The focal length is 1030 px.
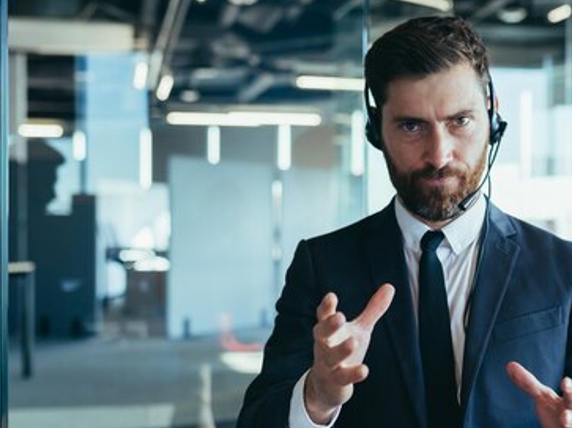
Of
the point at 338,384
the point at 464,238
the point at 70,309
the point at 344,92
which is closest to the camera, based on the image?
the point at 338,384

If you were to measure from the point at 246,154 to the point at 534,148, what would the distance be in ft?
5.83

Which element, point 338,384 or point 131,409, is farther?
point 131,409

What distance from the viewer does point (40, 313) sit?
22.0ft

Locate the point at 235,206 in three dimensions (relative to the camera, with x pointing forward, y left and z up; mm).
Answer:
(5840, 281, 39)

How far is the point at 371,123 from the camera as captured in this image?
5.07ft

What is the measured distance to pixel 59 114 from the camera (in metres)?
6.37

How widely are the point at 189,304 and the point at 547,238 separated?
4784 millimetres

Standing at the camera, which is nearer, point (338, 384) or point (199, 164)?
point (338, 384)

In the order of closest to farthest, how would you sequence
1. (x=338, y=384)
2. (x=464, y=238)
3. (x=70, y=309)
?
(x=338, y=384), (x=464, y=238), (x=70, y=309)

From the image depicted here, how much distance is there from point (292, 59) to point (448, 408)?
4951 millimetres

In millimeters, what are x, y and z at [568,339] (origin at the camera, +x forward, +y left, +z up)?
(1433, -398, -177)

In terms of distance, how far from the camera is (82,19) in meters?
6.72

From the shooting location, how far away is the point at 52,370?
6.76 m

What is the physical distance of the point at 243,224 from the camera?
580cm

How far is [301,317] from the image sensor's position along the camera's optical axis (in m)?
1.51

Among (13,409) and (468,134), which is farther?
(13,409)

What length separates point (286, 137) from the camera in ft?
19.4

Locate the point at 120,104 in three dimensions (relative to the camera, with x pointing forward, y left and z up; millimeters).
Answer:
(6190, 967, 641)

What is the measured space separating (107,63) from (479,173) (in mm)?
5216

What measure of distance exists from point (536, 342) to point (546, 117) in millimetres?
3523

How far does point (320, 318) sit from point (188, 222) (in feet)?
15.6

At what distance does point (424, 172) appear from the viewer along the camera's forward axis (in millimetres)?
1427
